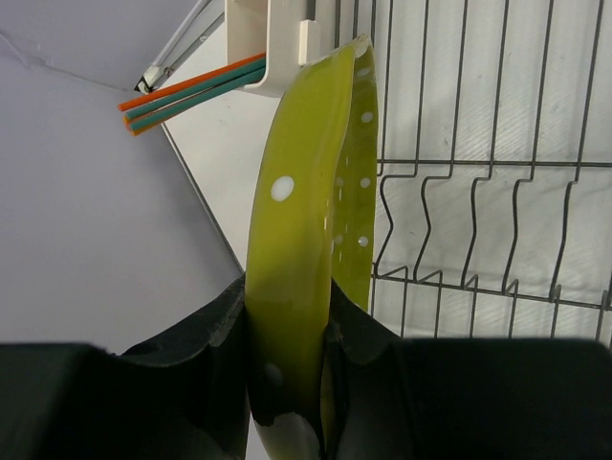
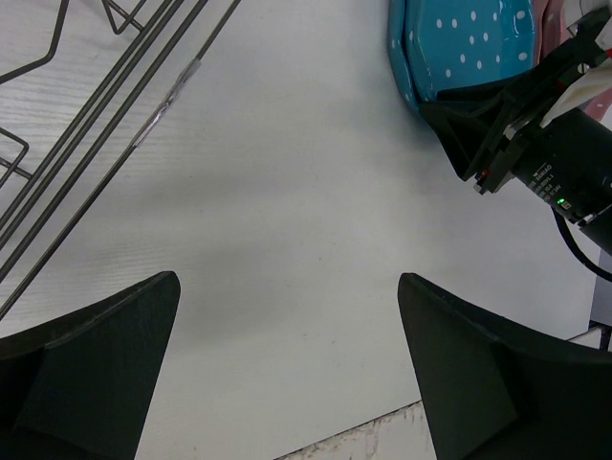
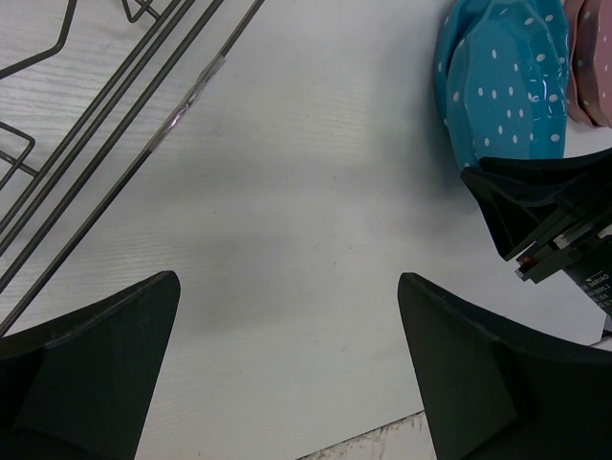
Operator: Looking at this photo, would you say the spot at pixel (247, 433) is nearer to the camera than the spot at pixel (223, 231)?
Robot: no
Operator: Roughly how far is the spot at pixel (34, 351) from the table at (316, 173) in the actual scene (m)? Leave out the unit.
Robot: 0.250
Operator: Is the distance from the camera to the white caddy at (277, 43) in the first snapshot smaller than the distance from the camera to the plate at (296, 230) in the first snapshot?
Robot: no
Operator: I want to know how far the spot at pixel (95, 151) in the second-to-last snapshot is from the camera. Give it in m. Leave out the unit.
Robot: 0.239
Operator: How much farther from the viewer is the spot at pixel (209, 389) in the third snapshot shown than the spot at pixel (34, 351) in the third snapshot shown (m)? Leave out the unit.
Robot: 0.224
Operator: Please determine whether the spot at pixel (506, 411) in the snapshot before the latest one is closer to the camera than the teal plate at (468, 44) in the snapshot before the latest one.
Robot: yes
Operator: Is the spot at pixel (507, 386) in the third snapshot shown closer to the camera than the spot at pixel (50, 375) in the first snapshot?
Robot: no
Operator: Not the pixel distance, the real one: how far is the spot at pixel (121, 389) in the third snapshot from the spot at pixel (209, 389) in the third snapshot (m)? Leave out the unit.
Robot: 0.210
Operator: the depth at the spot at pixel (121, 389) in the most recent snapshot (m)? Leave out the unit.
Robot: 0.102
